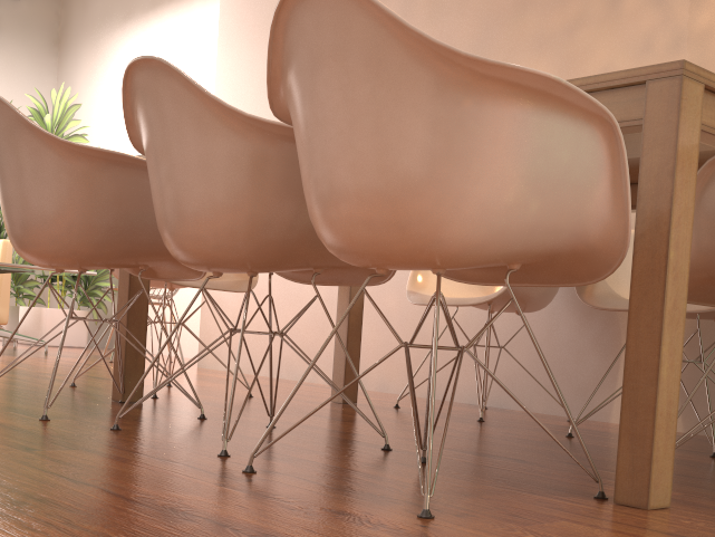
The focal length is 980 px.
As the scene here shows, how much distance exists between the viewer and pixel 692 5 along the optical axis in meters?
3.76

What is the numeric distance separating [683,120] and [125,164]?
59.6 inches

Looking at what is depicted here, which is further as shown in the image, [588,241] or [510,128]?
[588,241]

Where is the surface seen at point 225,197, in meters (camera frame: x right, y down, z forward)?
(-0.29, -0.15, 2.21)

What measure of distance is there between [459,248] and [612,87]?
1.61 ft

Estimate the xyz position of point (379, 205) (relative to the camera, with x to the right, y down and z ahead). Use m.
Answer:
(0.04, -0.10, 1.69)

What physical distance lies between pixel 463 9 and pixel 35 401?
8.86ft

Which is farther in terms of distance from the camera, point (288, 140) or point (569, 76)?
point (569, 76)

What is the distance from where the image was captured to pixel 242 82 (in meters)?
6.01

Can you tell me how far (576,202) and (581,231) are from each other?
0.22 ft

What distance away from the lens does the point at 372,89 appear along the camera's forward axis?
5.45ft

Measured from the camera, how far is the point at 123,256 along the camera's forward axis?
9.17 ft

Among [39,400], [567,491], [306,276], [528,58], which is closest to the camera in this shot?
[567,491]

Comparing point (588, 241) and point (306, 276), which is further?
point (306, 276)

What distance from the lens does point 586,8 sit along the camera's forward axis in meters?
4.13

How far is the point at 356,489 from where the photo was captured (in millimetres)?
1763

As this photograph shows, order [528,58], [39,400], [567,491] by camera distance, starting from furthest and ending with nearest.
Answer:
[528,58]
[39,400]
[567,491]

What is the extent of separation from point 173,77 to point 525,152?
91 centimetres

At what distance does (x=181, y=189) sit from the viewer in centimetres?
227

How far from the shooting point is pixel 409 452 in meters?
2.38

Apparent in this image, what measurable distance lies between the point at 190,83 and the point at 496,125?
2.71ft

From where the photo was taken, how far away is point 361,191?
1.70 meters

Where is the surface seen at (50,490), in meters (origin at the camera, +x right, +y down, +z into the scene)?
(-0.49, 0.35, 1.56)
